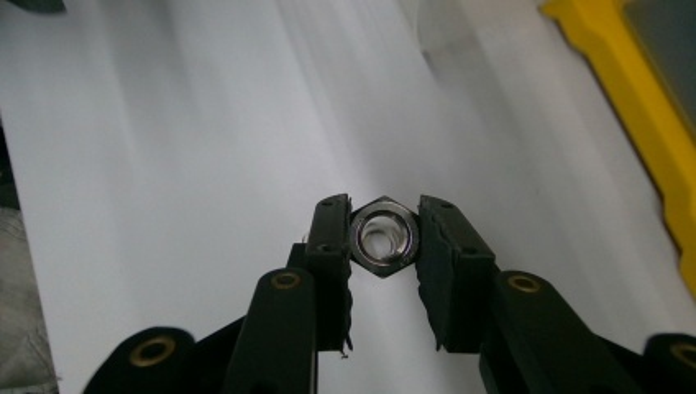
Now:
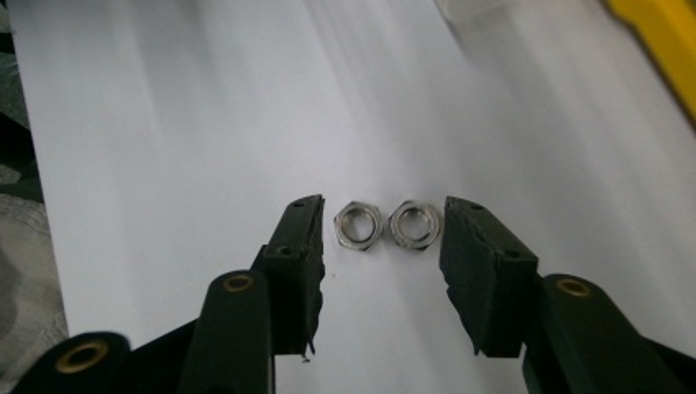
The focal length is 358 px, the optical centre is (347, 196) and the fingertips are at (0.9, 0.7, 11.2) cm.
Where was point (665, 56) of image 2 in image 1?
[612, 88]
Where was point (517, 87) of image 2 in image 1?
[483, 111]
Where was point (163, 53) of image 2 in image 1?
[137, 67]
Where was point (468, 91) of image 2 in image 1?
[438, 115]
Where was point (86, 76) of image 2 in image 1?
[59, 91]
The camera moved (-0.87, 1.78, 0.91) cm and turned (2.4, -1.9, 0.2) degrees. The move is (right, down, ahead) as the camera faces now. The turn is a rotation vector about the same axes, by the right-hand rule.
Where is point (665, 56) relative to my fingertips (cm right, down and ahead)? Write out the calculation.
Same point in image 1: (612, 88)
Lens distortion: small
With the camera's turn undone = (612, 88) rotated by (-2.4, 1.9, -0.2) degrees = (627, 101)
Parallax in y = 101 - 56 = 45 px
Pixels from centre = 101 - 196 = -95 px
Depth = (focal length * move down - pixels from centre * move ahead) / parallax = (358 * 1.78 - (-95) * 0.91) / 45 = (637.24 - (-86.45)) / 45 = 723.69 / 45 = 16.1 cm
Right of the camera = (x - centre x) * depth / focal length = (665 - 347) * 16.1 / 358 = 14.3 cm
Down from the camera = (y - centre y) * depth / focal length = (56 - 196) * 16.1 / 358 = -6.3 cm
From the fingertips = (right, down, depth) - fingertips = (14.3, -6.3, 16.1) - (0.9, 0.7, 11.2) = (13.4, -7.0, 4.9) cm
Between the fingers? no
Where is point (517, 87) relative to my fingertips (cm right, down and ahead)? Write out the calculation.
Same point in image 1: (483, 111)
Lens distortion: small
With the camera's turn undone = (483, 111) rotated by (-2.4, 1.9, -0.2) degrees = (495, 125)
Parallax in y = 125 - 87 = 38 px
Pixels from centre = 125 - 196 = -71 px
Depth = (focal length * move down - pixels from centre * move ahead) / parallax = (358 * 1.78 - (-71) * 0.91) / 38 = (637.24 - (-64.61)) / 38 = 701.85 / 38 = 18.5 cm
Right of the camera = (x - centre x) * depth / focal length = (517 - 347) * 18.5 / 358 = 8.8 cm
Down from the camera = (y - centre y) * depth / focal length = (87 - 196) * 18.5 / 358 = -5.6 cm
From the fingertips = (right, down, depth) - fingertips = (8.8, -5.6, 18.5) - (0.9, 0.7, 11.2) = (7.9, -6.3, 7.3) cm
Between the fingers? no
